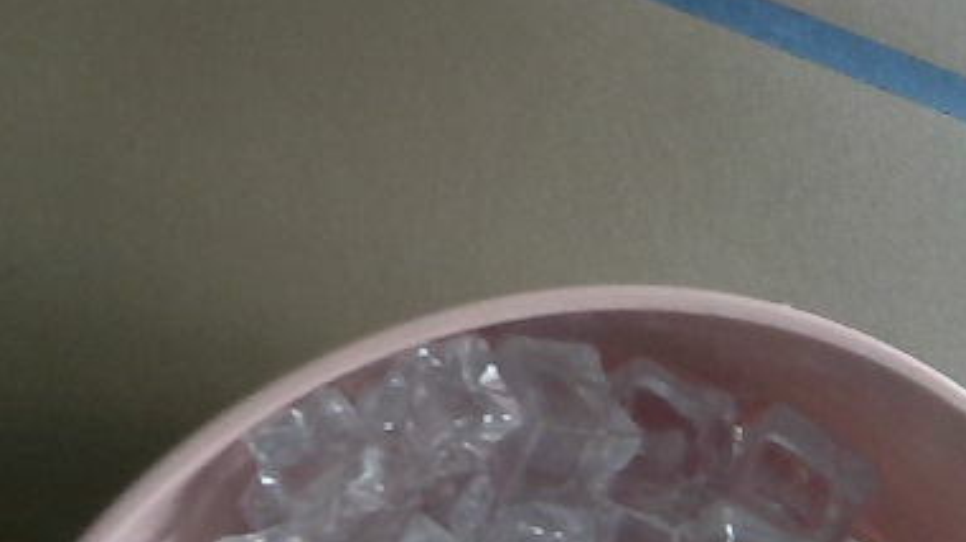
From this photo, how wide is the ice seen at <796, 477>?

1.9 centimetres

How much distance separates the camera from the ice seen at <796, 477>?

22.4 centimetres

